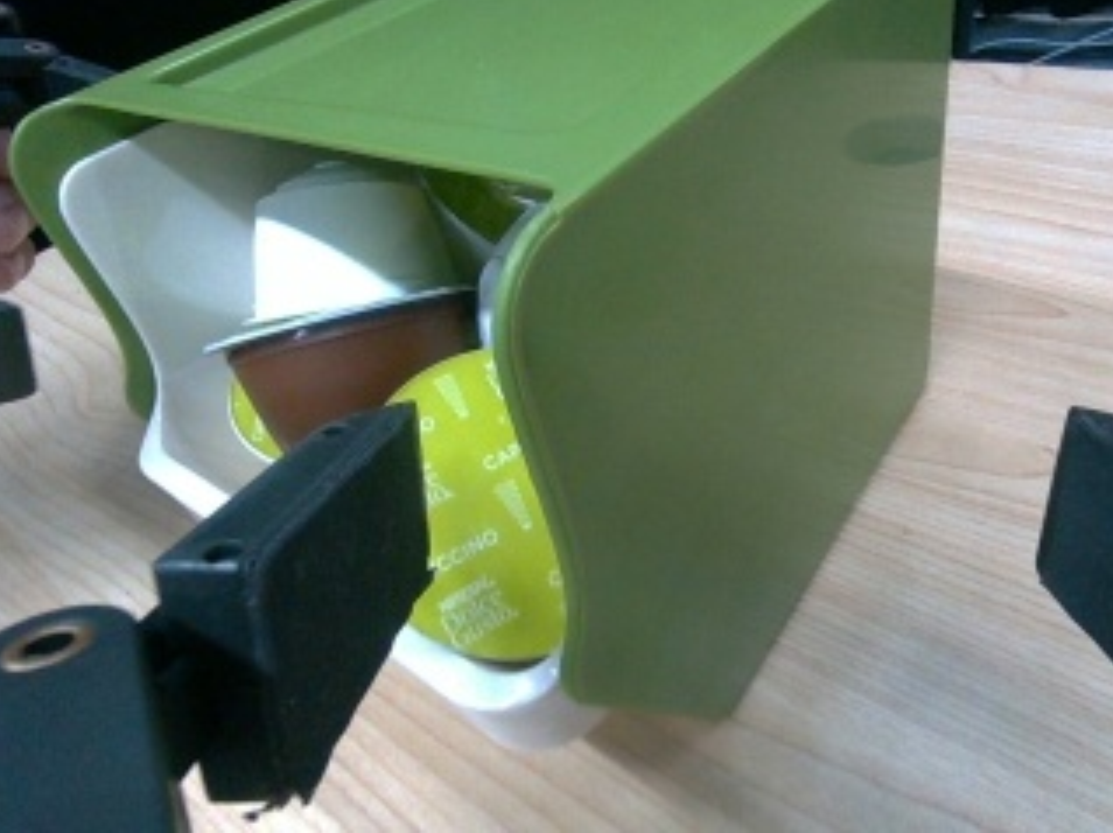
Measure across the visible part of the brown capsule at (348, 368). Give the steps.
Actual span ≈ 4.2 cm
Endpoints: (252, 401), (471, 328)
Apparent span = √((471 - 252)² + (401 - 328)²) = 231 px
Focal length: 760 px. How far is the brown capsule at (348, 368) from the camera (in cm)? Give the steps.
Depth = focal length · actual span / apparent span = 760 · 4.2 / 231 = 13.8 cm
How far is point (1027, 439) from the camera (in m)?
0.208
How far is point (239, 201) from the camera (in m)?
0.171
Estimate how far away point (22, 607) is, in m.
0.234
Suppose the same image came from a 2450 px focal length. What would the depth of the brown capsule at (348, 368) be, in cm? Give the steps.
Depth = focal length · actual span / apparent span = 2450 · 4.2 / 231 = 44.5 cm
